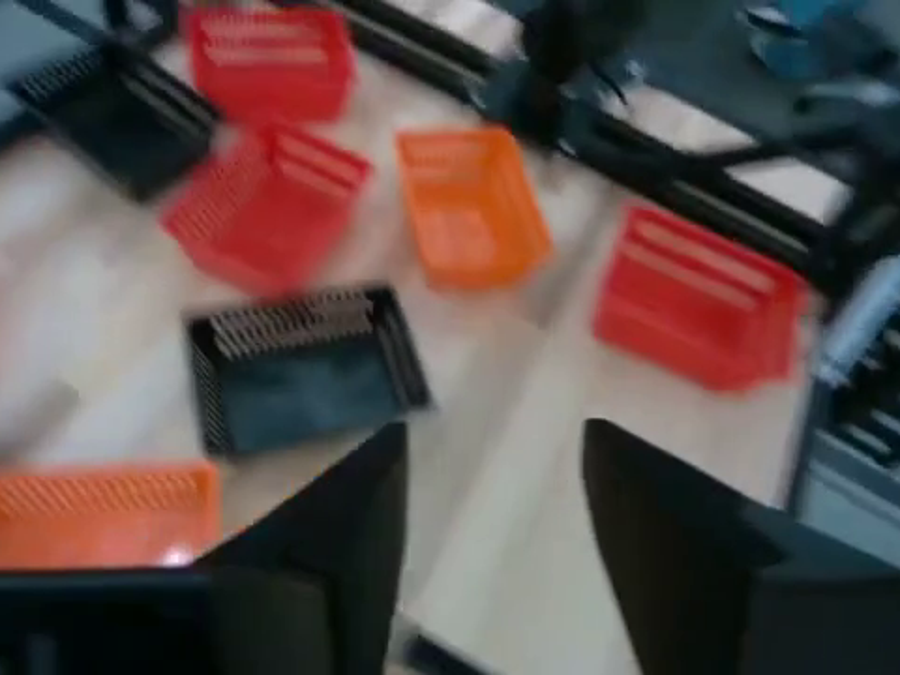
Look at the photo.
- How broad is the red basket at pixel <702, 300>? Round it. Reply in plain English.
- The red basket at pixel <702, 300>: about 6 inches.
- What distance is the black basket at pixel <306, 364> from the camera at? Round it. Reply in plain English.
- Roughly 19 inches from the viewpoint.
- For this image, determine the depth of the orange basket at pixel <480, 233>. Round it. Reply in plain English.
- I'd estimate 23 inches.
